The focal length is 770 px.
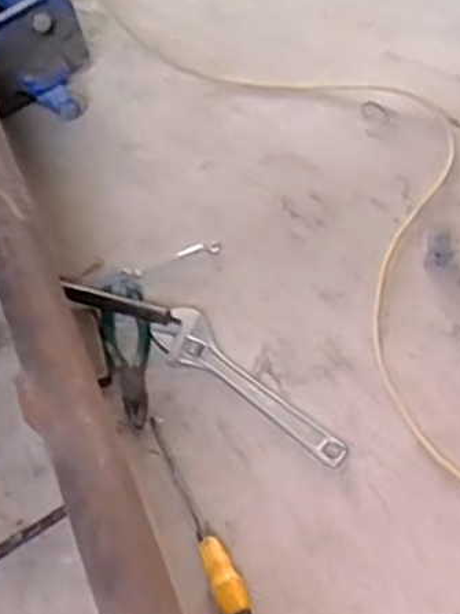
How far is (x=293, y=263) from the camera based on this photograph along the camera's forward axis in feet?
3.363

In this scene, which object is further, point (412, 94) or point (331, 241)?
point (412, 94)

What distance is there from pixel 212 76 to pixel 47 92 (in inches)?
9.74

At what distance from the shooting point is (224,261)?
3.392 ft

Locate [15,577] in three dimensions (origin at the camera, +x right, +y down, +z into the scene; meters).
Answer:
(-0.223, 0.284, 0.810)

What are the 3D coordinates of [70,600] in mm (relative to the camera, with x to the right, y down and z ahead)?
(-163, 302, 787)

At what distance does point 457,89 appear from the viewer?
117.2 cm

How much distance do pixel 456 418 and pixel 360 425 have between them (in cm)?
11.2

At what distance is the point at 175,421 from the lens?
901 mm

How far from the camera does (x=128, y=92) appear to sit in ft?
4.060

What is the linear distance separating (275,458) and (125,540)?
0.256m

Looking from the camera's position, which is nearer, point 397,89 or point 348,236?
point 348,236

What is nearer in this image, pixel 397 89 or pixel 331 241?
pixel 331 241

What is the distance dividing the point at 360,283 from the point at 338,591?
0.398 meters

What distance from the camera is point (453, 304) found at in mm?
954

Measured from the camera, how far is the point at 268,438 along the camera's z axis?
87.3 centimetres

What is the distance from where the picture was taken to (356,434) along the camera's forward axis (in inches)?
34.35

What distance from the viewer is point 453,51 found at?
1219mm

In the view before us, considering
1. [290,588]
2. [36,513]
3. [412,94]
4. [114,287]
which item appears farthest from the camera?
[412,94]

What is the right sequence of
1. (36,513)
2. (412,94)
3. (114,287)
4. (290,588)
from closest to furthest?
1. (290,588)
2. (36,513)
3. (114,287)
4. (412,94)

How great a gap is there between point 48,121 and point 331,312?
20.66 inches

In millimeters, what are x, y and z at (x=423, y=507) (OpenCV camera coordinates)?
(211, 219, 812)

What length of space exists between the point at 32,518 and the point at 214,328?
0.311 m
